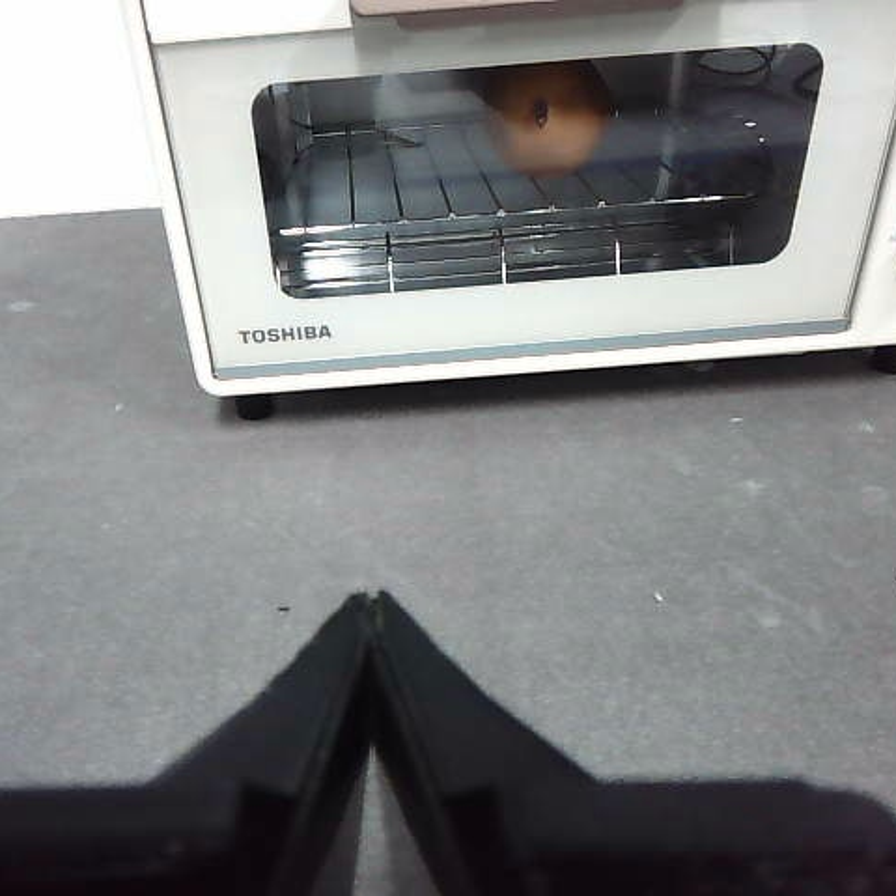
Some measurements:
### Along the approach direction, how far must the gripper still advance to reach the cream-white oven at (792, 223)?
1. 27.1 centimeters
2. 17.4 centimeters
1. 27.1 centimeters

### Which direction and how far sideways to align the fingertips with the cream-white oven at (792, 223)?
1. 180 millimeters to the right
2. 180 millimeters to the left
1. 180 millimeters to the right

